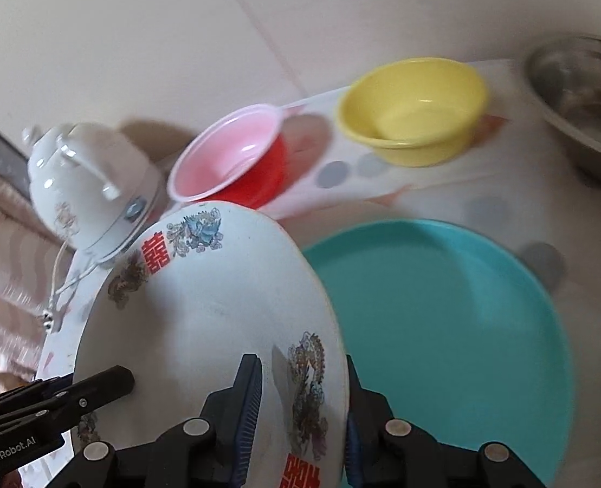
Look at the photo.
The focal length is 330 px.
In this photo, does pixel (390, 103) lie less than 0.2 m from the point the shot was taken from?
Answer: No.
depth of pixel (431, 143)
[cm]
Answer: 20.1 cm.
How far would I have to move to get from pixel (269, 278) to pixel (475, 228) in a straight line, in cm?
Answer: 13.3 cm.
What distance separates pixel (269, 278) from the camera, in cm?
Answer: 13.3 cm.
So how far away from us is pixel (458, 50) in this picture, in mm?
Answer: 290 mm.
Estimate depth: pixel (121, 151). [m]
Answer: 0.328 m.
